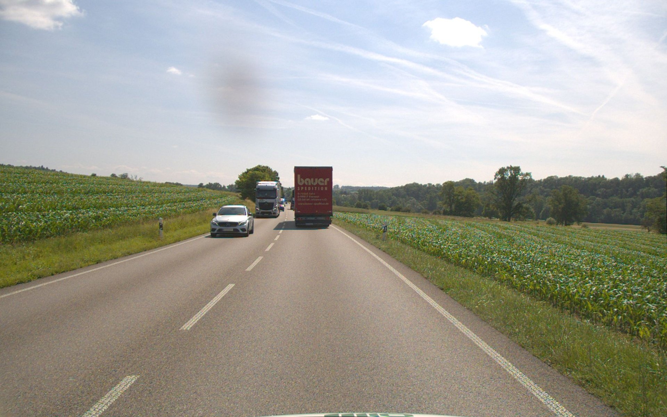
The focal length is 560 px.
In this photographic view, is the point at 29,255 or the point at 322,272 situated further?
the point at 29,255

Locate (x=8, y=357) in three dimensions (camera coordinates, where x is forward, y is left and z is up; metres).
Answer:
(5.63, 3.32, -1.45)

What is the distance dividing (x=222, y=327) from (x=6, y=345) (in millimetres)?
2356

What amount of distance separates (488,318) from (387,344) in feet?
6.79

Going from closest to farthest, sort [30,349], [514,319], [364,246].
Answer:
[30,349] < [514,319] < [364,246]

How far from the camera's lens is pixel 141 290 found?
9.96 m

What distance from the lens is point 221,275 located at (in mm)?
12240

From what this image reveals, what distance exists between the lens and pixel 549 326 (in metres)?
6.73

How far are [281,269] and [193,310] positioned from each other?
17.5 ft

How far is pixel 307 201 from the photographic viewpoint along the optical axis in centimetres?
3670

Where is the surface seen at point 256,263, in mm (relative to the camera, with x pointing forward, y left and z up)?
(14811, 2182, -1463)

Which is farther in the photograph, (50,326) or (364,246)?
(364,246)

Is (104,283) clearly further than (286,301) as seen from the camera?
Yes

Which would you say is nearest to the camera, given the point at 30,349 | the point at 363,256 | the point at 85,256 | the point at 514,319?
the point at 30,349

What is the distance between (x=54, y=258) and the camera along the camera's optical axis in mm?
13468

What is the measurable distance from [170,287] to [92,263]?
4.81m

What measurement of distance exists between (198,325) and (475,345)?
3404 millimetres

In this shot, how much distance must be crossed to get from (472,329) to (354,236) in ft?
68.7

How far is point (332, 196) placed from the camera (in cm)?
3688

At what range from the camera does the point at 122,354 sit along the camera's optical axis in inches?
226

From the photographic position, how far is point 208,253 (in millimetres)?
17920

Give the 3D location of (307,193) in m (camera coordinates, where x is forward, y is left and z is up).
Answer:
(36.68, 2.08, 0.70)

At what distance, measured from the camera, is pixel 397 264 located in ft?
48.8
